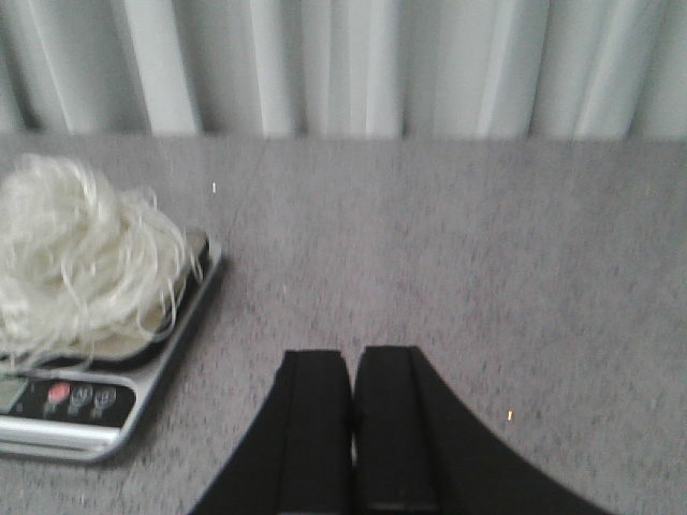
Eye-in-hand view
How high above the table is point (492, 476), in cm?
Around 22.5cm
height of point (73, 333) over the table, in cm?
Around 4.6cm
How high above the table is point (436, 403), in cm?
Around 21.7cm
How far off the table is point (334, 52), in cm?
Around 9.0cm
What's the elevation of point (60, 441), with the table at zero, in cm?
Around 1.6cm
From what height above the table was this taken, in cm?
Around 29.0cm
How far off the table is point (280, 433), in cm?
Around 21.8cm
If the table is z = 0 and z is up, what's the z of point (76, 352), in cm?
Around 3.6cm
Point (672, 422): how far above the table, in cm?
Around 0.0cm
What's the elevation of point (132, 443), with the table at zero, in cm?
Around 0.0cm
